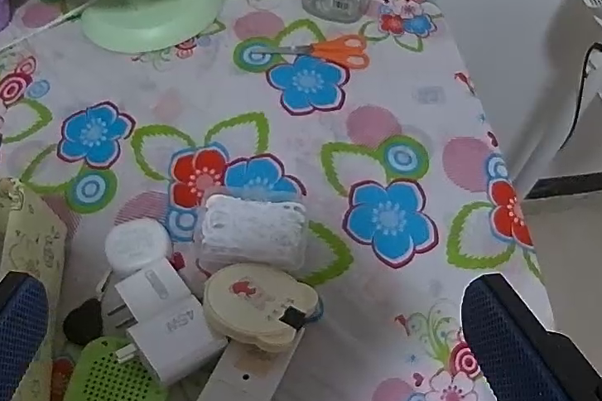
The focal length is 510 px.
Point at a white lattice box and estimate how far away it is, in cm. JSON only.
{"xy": [252, 229], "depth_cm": 39.3}
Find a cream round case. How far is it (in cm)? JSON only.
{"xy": [257, 299], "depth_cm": 34.9}
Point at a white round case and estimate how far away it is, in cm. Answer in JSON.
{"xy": [138, 245], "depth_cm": 38.4}
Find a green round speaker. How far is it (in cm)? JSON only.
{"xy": [113, 400], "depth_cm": 31.7}
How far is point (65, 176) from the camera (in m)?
0.454
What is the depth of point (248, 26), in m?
0.582
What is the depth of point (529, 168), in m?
0.857
